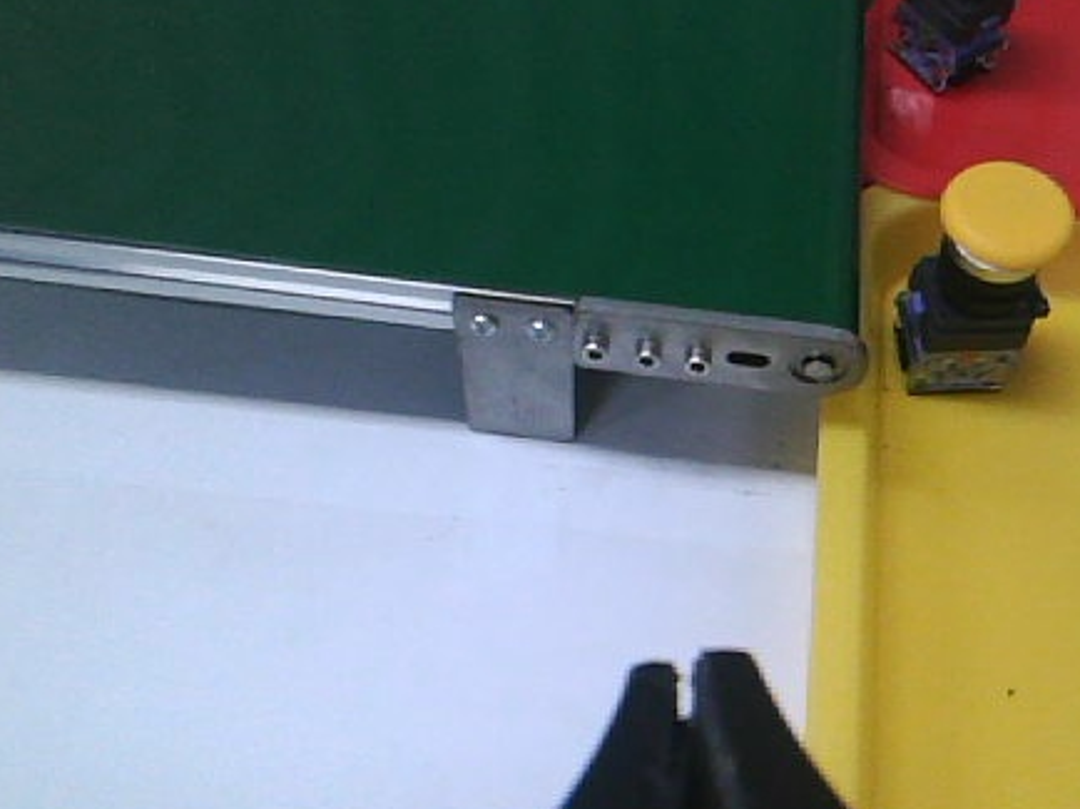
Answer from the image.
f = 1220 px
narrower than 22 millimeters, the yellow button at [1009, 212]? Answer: No
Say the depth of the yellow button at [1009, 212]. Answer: About 34.7 centimeters
